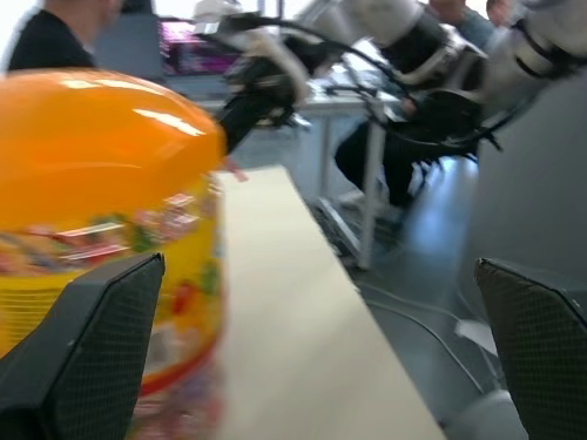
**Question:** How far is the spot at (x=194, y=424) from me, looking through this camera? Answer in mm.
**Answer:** Roughly 244 mm.

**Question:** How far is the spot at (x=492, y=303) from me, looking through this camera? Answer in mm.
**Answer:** Roughly 96 mm.

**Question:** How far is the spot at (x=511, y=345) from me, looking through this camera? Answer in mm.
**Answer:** Roughly 86 mm.

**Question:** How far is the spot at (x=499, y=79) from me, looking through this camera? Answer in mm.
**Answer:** Roughly 413 mm.

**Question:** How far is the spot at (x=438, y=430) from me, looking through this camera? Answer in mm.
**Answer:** Roughly 277 mm.

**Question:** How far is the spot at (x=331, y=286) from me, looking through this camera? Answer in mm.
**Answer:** Roughly 423 mm.

